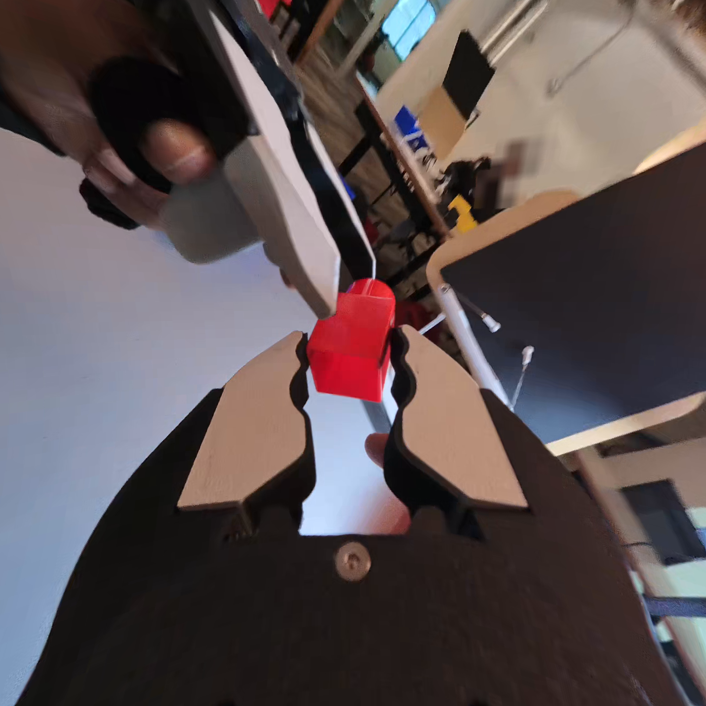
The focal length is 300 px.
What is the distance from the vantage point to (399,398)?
4.20 inches

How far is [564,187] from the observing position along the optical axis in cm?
369.7

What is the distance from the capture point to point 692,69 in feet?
9.675

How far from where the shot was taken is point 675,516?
177.3 cm

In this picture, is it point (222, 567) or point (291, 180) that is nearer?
point (222, 567)

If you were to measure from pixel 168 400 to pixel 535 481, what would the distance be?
10.92 inches

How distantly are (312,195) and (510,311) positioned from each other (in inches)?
15.75

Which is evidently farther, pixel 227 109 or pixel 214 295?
pixel 214 295

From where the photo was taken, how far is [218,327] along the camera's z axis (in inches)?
12.80

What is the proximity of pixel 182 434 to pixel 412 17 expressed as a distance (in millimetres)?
6460

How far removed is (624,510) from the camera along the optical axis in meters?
1.641

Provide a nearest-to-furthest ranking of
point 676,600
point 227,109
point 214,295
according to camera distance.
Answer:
point 227,109 < point 214,295 < point 676,600

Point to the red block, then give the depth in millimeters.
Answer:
[353,353], 115 millimeters

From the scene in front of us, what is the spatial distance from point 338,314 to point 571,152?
5.041 meters

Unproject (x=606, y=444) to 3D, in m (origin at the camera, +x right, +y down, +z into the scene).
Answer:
(3.895, 1.400, 4.558)

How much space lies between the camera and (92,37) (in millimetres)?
98

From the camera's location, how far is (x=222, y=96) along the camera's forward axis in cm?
8.1

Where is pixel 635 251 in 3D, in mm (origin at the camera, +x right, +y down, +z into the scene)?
(373, -134, 392)
